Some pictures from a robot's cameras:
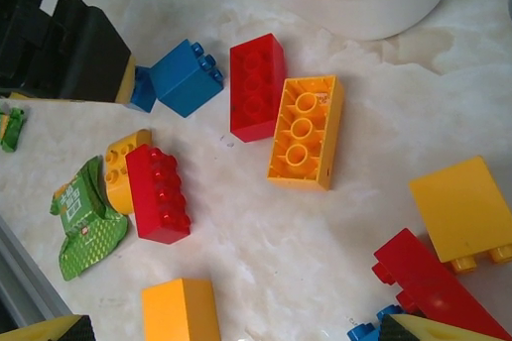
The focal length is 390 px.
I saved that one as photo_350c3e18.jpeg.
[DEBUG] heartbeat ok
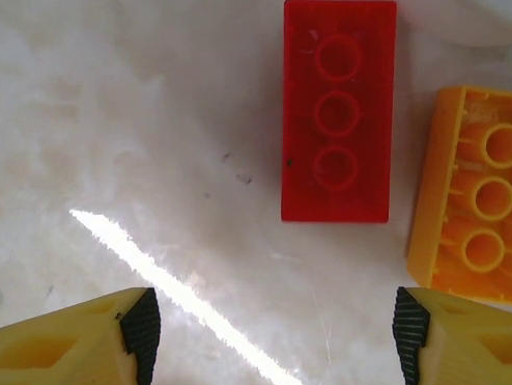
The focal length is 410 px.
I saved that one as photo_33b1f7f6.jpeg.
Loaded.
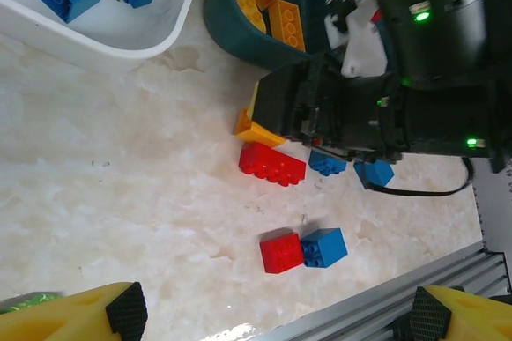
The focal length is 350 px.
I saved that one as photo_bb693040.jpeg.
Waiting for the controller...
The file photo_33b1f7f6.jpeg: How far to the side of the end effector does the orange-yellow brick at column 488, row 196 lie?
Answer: I'd say 6.6 cm to the right.
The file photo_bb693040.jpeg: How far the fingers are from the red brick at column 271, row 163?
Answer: Approximately 25.3 cm.
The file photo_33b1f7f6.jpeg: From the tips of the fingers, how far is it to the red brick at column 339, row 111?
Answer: Around 5.7 cm, I'd say.
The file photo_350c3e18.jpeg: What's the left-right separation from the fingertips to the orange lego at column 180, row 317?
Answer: Best guess: 3.0 cm to the left.
